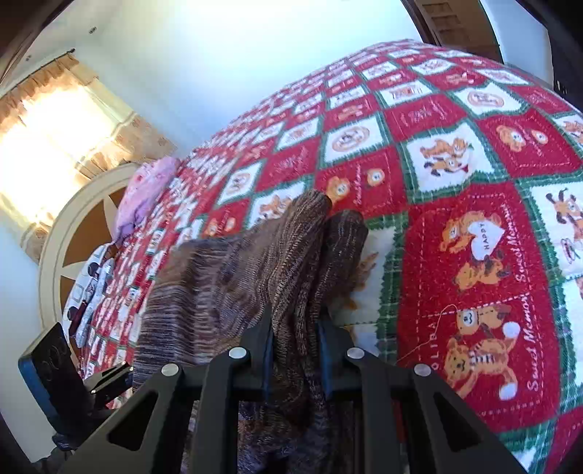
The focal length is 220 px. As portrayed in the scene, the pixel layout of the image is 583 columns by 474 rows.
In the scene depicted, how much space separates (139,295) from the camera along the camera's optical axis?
414 millimetres

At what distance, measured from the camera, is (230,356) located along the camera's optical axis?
0.075 meters

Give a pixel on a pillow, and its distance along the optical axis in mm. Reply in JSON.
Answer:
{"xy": [145, 193], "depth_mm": 1063}

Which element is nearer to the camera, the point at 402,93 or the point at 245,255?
the point at 245,255

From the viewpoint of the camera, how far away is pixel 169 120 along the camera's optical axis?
1.794 metres

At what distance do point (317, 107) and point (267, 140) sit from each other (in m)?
0.127

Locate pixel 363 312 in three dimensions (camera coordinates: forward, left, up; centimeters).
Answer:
(12.3, -4.1, -3.6)

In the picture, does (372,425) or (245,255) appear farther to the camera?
(245,255)

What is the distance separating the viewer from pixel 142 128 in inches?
55.64

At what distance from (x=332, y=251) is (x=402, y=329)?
0.193ft

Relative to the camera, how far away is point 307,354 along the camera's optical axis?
9.8 cm

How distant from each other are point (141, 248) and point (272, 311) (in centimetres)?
69.0

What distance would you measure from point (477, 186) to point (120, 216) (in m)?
1.508

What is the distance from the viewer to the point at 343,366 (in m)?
0.072

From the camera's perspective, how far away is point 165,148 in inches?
63.30

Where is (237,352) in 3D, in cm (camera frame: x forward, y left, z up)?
(7.8, 2.1, -3.9)

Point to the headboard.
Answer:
[73,233]

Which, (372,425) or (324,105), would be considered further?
(324,105)

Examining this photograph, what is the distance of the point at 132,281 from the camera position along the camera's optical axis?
51.3 cm
